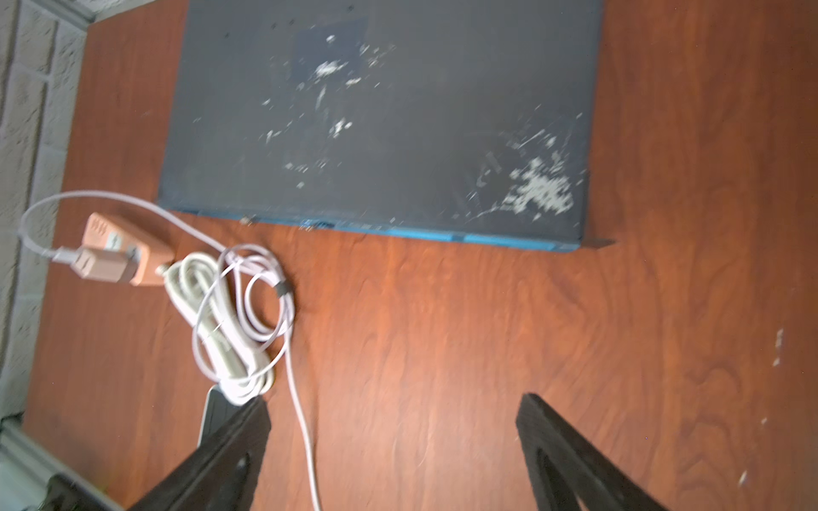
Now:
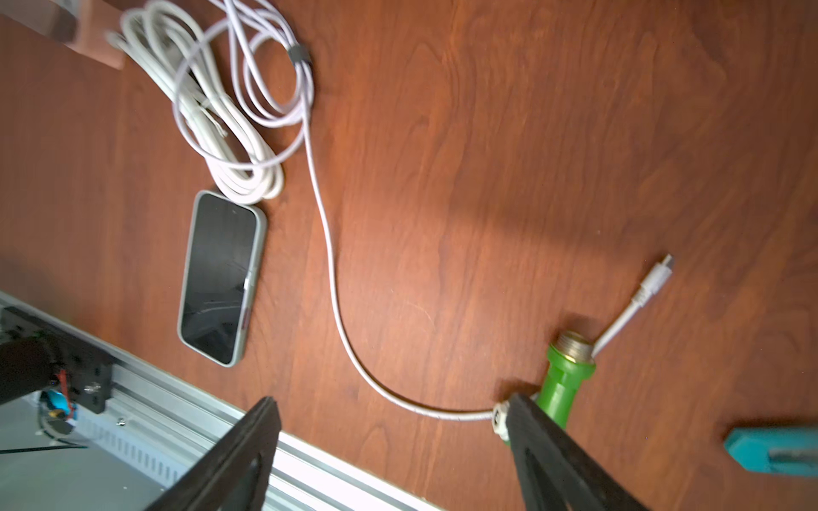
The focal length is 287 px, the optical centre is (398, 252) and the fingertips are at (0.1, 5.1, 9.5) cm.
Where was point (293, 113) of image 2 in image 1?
[279, 329]
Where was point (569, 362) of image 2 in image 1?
out of view
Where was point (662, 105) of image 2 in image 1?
[543, 334]
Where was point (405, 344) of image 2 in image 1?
out of view
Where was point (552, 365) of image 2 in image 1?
out of view
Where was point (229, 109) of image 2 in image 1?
[233, 329]
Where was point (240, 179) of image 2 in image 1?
[239, 386]
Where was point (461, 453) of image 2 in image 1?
out of view
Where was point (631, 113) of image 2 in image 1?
[521, 339]
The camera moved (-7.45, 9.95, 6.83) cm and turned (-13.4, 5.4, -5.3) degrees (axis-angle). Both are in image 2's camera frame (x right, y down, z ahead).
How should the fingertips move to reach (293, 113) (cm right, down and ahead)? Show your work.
Match in image 1: (279, 329)
Lens distortion: small, but non-square pixels can throw off triangulation
Depth by eye ≈ 23.6 cm
Right of the camera ≈ -8.6 cm
Down from the camera ≈ -10.7 cm
Offset = (right, down, depth) - fingertips = (-8.6, -10.7, 23.6) - (0.1, 5.1, 9.5) = (-8.7, -15.8, 14.1) cm
Between the fingers? no
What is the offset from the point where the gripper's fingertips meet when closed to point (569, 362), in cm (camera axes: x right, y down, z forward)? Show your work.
Match in image 1: out of view, so can't triangulate
Depth by eye ≈ 18.5 cm
Right of the camera ≈ 11.1 cm
Down from the camera ≈ 6.6 cm
Offset = (right, down, depth) - fingertips = (11.1, 6.6, 18.5) - (0.1, 5.1, 9.5) = (11.0, 1.5, 9.0) cm
Between the fingers? no
